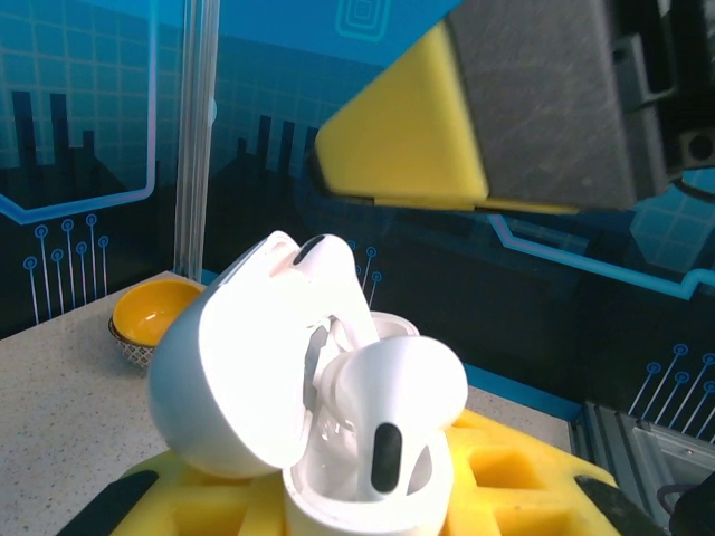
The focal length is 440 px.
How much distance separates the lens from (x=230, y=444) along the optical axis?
0.06 meters

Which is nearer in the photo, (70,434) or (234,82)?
(70,434)

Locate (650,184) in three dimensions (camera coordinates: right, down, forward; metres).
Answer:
(0.067, -0.019, 0.099)

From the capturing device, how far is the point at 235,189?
765 mm

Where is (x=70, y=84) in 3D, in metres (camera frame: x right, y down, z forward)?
(-0.358, -0.229, 0.537)

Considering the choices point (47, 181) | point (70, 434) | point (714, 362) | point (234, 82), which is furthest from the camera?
point (234, 82)

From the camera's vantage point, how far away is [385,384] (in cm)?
6.8

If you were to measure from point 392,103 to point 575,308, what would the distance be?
0.63 m

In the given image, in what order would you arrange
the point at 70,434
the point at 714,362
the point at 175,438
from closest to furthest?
1. the point at 175,438
2. the point at 70,434
3. the point at 714,362

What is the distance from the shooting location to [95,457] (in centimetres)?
41.5

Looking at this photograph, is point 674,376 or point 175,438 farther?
point 674,376

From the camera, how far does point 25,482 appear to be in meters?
0.38

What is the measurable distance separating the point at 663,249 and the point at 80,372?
2.459ft

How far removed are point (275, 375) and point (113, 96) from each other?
26.28 inches

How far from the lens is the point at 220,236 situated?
80.8 centimetres

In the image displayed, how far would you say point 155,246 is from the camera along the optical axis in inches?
29.99

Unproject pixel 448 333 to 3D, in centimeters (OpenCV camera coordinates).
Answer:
(14.8, 10.7, 70.8)

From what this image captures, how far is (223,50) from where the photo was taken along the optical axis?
69.4cm

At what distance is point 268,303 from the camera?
3.01 inches

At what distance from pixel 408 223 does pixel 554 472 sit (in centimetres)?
61.3

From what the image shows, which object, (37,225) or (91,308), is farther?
(91,308)

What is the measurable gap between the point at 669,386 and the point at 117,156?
86.2cm

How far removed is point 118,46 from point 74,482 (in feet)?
1.75
